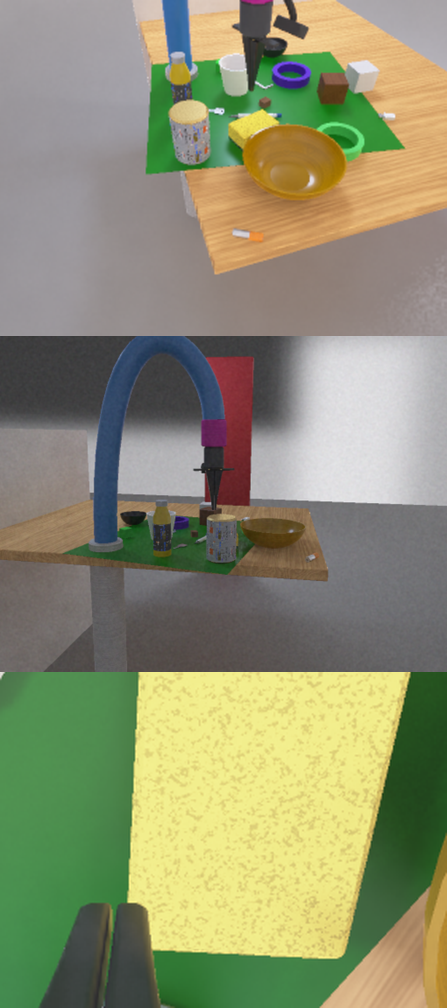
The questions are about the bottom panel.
How far into the scene is the sponge at (x=260, y=760), counting from the camera? Reply in plain English.
Seen from the camera, the sponge at (x=260, y=760) lies at a depth of 174 millimeters.
Who's closer to the camera, pixel (x=94, y=752) or pixel (x=229, y=989)? Reply in plain English.
Of pixel (x=94, y=752) and pixel (x=229, y=989), the lower depth value goes to pixel (x=94, y=752).
Say the depth of pixel (x=36, y=916). Reply in plain English.
From where the picture was taken, pixel (x=36, y=916) is about 245 millimeters away.
What distance is there between pixel (x=406, y=994) and the sponge at (x=260, y=760)? Reply in plain English.
The distance from pixel (x=406, y=994) to the sponge at (x=260, y=760) is 136 millimeters.
How far from the camera would you say pixel (x=444, y=908) is? Reply in plain English.
From the viewpoint of this photo, pixel (x=444, y=908) is 180 millimeters away.
Depth of pixel (x=266, y=779) from the viewer? Reply in plain English.
The depth of pixel (x=266, y=779) is 177 millimeters.
From the viewpoint of this shot, is pixel (x=406, y=994) under 100 millimeters away? True or false?
False.
